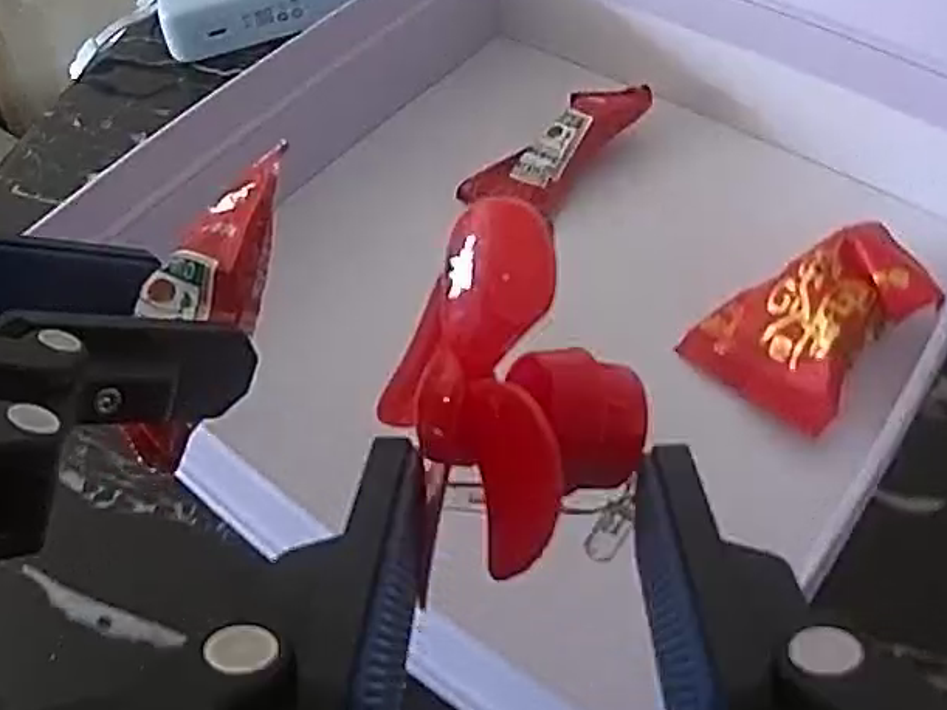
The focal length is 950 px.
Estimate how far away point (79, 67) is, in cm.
40.4
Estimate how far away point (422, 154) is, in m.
0.35
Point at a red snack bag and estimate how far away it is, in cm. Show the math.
Pixel: (783, 344)
Edge pixels: (743, 396), (889, 233)
Span in pixels = sqrt((889 - 743)^2 + (396 - 233)^2) = 219 px
Actual span: about 6.3 cm
Distance = focal length * actual span / span in pixels = 950 * 6.3 / 219 = 27.3 cm
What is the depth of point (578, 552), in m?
0.24
